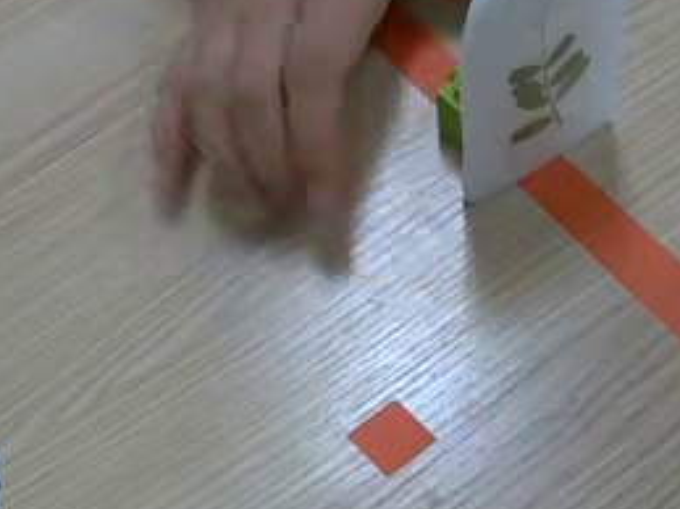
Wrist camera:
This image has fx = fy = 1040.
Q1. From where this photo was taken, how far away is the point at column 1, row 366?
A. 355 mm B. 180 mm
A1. A. 355 mm

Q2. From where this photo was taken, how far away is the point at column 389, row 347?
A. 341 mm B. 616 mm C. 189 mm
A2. A. 341 mm

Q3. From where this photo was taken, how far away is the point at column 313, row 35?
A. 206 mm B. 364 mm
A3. B. 364 mm

